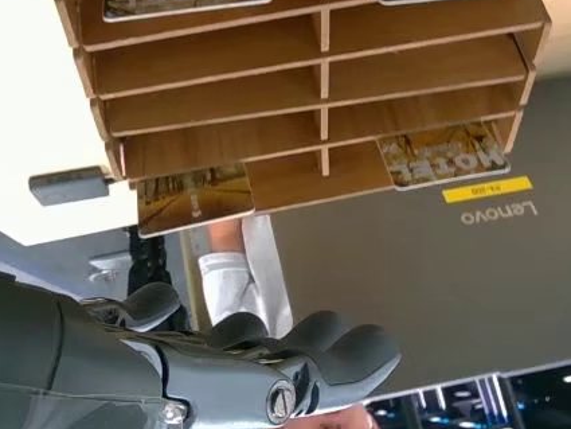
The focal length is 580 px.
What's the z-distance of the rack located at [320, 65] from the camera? 9.6 inches, roughly.
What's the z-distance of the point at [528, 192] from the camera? 18.3 inches, roughly.
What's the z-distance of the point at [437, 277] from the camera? 16.9 inches, roughly.
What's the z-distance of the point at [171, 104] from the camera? 9.8 inches, roughly.
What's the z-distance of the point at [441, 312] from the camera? 16.3 inches, roughly.
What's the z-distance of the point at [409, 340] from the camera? 15.9 inches, roughly.
